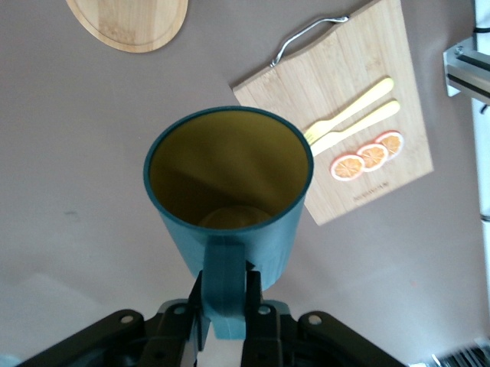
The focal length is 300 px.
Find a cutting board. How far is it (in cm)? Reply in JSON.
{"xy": [314, 83], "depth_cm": 42.0}
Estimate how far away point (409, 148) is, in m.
0.514
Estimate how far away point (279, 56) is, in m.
0.399
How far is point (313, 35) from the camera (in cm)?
39.2
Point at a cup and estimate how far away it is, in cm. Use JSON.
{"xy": [228, 172], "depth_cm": 19.4}
